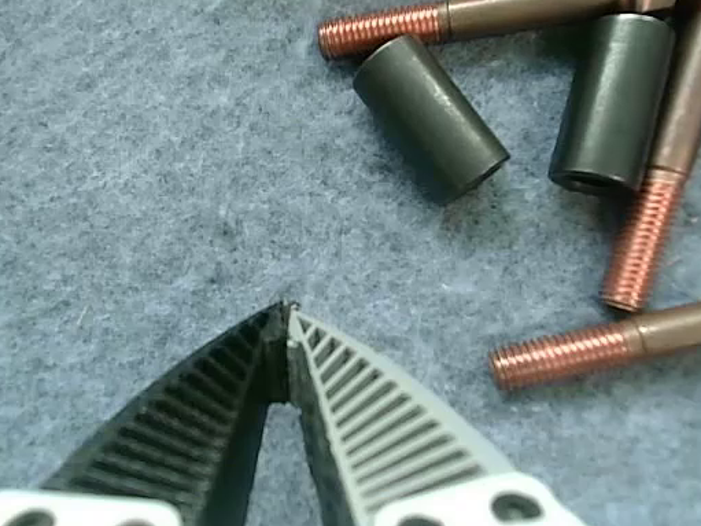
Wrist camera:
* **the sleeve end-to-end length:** 35 mm
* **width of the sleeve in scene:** 17 mm
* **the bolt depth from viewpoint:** 134 mm
